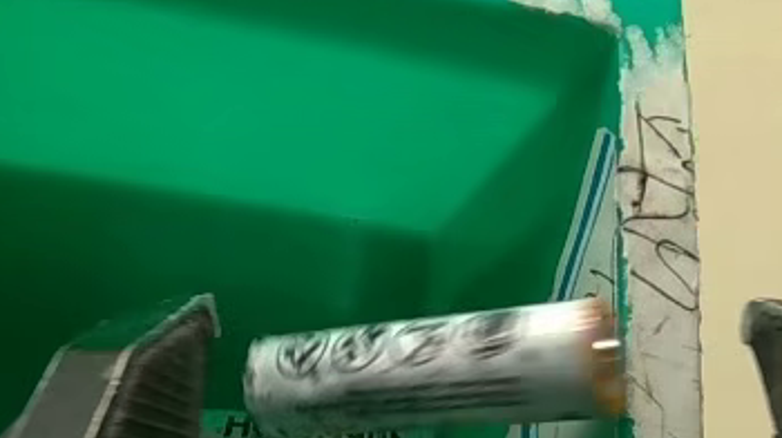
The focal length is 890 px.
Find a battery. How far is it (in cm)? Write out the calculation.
Location: (517, 365)
Endpoints: (429, 319), (436, 424)
Apparent size = sqrt((436 - 429)^2 + (424 - 319)^2) = 105 px
Real size ≈ 1.4 cm
Depth = focal length * real size / apparent size = 890 * 1.4 / 105 = 11.9 cm
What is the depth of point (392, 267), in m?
0.19
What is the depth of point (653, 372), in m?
0.11
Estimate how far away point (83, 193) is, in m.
0.18
